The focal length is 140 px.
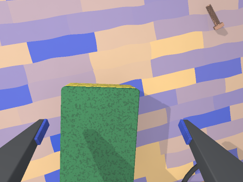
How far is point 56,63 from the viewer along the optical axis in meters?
0.14

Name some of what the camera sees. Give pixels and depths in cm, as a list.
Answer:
- sponge (97, 139): 13.2 cm
- bolt (214, 17): 16.0 cm

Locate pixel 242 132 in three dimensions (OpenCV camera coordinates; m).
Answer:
(0.167, 0.056, 0.201)

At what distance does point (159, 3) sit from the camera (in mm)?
152

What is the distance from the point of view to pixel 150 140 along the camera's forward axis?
0.18 metres

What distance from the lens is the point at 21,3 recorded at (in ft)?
0.42

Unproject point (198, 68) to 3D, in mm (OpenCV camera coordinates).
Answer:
(95, -28, 173)

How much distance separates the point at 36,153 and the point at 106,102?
102mm

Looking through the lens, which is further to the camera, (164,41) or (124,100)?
(164,41)

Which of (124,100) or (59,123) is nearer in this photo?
(124,100)

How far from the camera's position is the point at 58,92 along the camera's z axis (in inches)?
5.88

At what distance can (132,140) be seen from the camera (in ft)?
0.45

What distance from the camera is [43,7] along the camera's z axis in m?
0.13

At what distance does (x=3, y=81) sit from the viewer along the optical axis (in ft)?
0.46

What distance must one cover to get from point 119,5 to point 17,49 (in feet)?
0.37

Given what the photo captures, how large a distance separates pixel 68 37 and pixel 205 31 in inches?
6.25

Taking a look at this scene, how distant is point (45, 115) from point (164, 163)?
15.5cm
